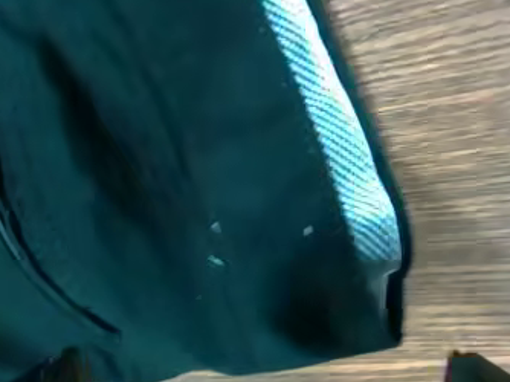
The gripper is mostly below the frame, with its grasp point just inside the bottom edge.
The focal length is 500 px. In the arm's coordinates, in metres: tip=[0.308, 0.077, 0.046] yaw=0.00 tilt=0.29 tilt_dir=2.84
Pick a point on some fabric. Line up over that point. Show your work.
Fabric: pixel (92, 179)
Spot straight below the gripper: (330, 247)
Offset right in the image ≈ -0.080 m
Offset up in the image ≈ 0.013 m
Image right, in the arm's axes = (cos(yaw), sin(yaw)) = (cos(0.00), sin(0.00)) = (1.000, 0.000)
Image up, in the arm's axes = (-sin(yaw), cos(yaw)) = (0.000, 1.000)
Move = offset right · image right + offset up · image up = -0.080 · (1.000, 0.000) + 0.013 · (0.000, 1.000) = (-0.080, 0.013) m
Goal = tip + move = (0.308, 0.077) + (-0.080, 0.013) = (0.228, 0.090) m
Length of the move = √((-0.080)² + 0.013²) = 0.081 m
Lined up before moving (within 0.02 m)? 0.081 ≥ 0.02, so no
